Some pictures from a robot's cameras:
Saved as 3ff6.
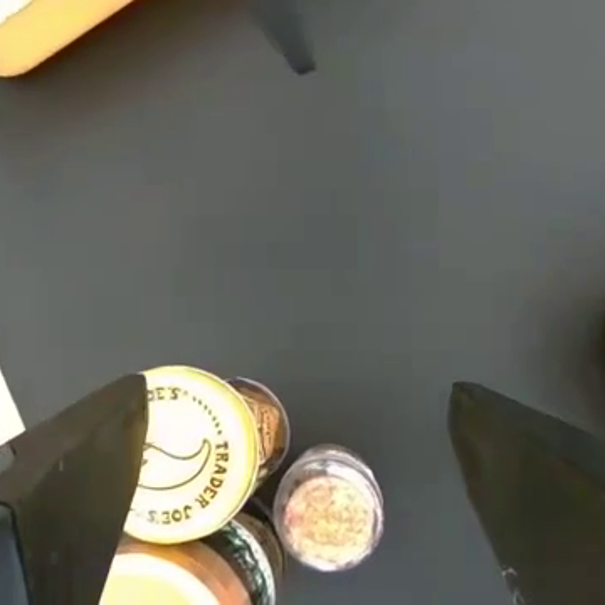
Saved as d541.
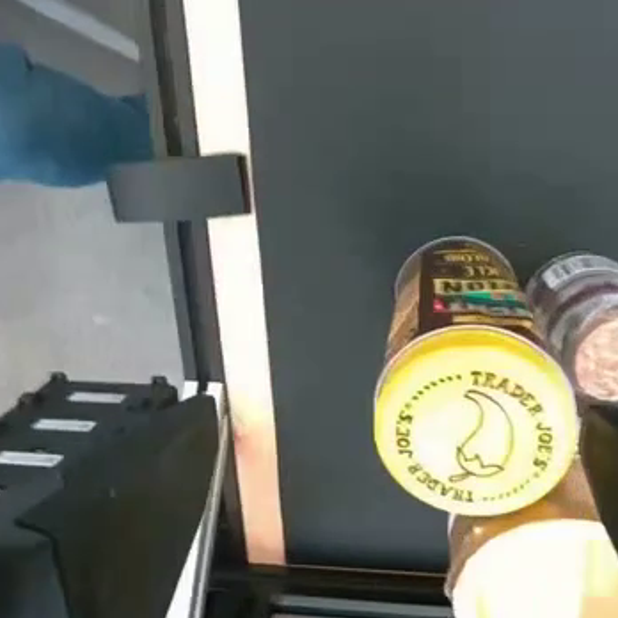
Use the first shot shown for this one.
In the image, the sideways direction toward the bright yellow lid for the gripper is left.
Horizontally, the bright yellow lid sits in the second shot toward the right.
